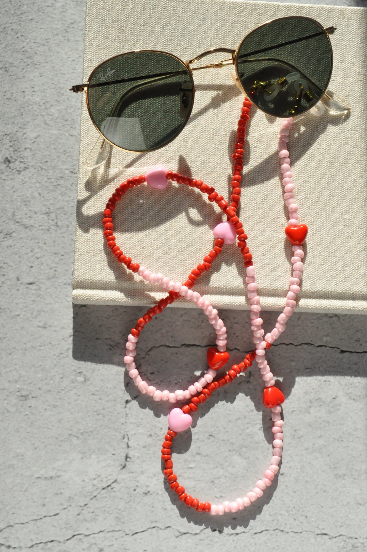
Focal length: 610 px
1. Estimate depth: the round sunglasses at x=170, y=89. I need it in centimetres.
31.4 centimeters.
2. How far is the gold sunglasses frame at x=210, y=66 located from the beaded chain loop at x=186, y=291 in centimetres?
11.9 centimeters.
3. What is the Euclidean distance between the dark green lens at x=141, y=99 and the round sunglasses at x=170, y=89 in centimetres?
1.6 centimeters.
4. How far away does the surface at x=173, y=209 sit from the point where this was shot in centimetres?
32.7 centimeters.
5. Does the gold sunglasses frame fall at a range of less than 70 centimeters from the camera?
Yes.
